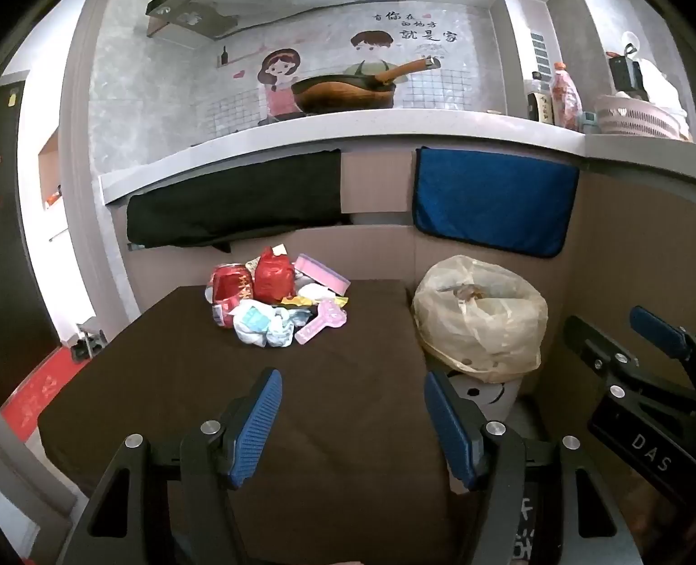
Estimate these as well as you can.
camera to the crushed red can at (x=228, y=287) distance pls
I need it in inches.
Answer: 17.1 in
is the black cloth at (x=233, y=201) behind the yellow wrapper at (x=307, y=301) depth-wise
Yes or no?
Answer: Yes
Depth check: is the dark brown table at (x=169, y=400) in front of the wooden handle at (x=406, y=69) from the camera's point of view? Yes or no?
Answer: Yes
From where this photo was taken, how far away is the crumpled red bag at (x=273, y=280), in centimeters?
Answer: 43.7 cm
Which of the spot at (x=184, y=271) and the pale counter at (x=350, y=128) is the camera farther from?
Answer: The spot at (x=184, y=271)
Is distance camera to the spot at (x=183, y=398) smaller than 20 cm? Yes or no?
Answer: No
